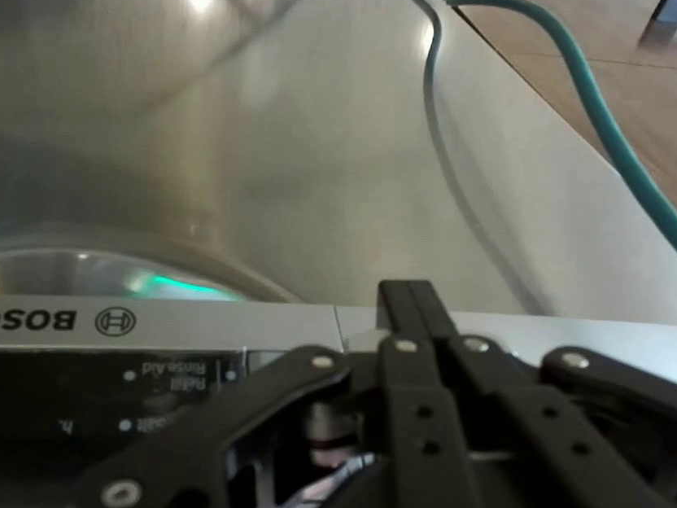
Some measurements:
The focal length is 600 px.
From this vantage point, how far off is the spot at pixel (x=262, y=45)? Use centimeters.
Estimated at 47.3 cm.
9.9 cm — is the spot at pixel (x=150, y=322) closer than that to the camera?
no
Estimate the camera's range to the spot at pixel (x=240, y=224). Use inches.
Depth: 10.7 in.
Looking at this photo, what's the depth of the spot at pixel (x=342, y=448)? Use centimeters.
I'd say 12.4 cm.
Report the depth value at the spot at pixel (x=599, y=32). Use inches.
Estimated at 24.8 in.
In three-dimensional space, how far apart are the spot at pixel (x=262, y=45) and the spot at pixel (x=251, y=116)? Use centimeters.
Looks like 13.0 cm.
